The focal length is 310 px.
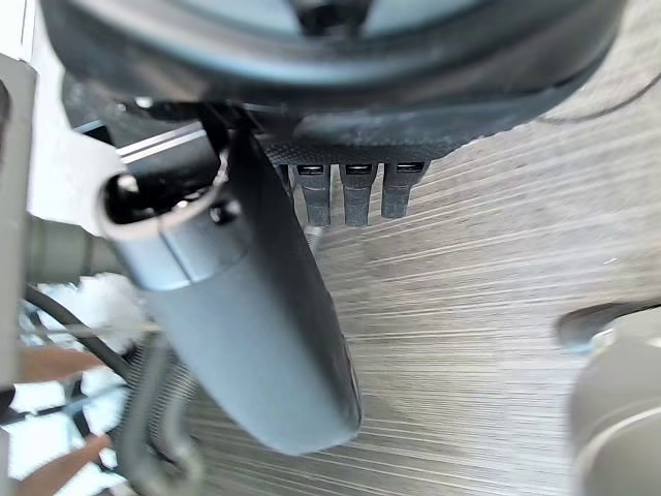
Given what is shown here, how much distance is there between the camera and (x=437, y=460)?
0.629 metres

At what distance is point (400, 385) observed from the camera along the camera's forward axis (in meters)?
0.673

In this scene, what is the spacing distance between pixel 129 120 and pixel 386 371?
718 millimetres

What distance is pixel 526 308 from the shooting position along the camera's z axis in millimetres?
558

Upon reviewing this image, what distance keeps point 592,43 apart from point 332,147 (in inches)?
2.07

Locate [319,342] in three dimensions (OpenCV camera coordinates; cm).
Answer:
(-0.4, 2.1, 7.0)

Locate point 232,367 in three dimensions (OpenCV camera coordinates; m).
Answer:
(-0.020, 0.023, 0.060)

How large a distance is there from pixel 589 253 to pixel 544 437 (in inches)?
12.92

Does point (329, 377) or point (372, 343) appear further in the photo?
point (372, 343)

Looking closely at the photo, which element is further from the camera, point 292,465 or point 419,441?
point 292,465

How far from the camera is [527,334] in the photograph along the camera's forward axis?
1.826ft

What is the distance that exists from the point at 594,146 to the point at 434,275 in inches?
13.64

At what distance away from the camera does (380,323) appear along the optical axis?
0.704m

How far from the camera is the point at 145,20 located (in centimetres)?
4.0

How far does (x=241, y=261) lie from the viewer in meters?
0.053

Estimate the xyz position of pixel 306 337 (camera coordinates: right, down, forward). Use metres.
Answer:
(-0.006, 0.019, 0.066)

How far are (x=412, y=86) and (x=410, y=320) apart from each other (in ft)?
2.173

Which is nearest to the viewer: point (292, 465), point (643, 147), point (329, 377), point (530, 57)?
point (530, 57)

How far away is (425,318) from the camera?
652 mm

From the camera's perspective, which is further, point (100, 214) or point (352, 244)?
point (352, 244)

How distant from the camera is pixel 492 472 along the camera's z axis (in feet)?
1.899

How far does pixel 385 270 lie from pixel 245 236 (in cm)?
66.4

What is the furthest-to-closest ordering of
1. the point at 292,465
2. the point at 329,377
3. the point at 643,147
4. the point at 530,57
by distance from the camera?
the point at 292,465 > the point at 643,147 > the point at 329,377 > the point at 530,57
